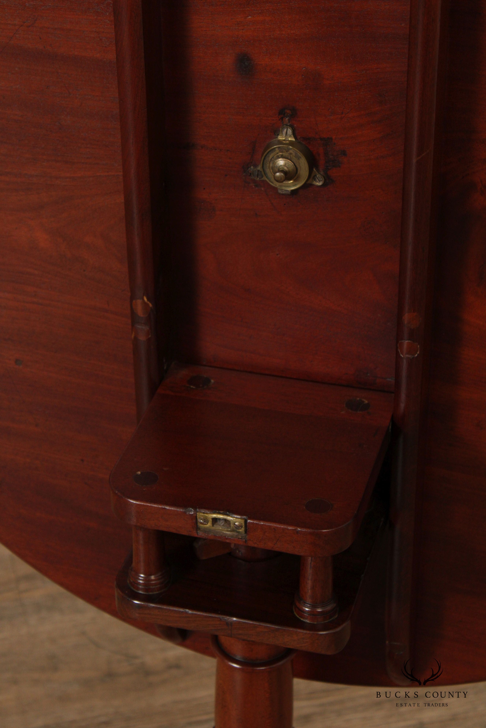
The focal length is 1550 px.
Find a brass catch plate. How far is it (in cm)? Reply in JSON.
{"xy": [221, 525], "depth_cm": 124.5}
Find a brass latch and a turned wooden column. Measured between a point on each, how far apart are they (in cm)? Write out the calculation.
Brass latch: at (287, 163), depth: about 132.9 cm
Turned wooden column: at (149, 562), depth: about 132.1 cm
Offset in the image plane: about 36.0 cm
Depth offset = 132.9 - 132.1 = 0.8 cm
Distance = sqrt(offset in the image plane^2 + depth offset^2) = sqrt(36.0^2 + 0.8^2) = 36.0 cm
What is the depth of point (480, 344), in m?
1.363
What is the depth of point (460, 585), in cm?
147.9
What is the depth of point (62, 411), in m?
1.540
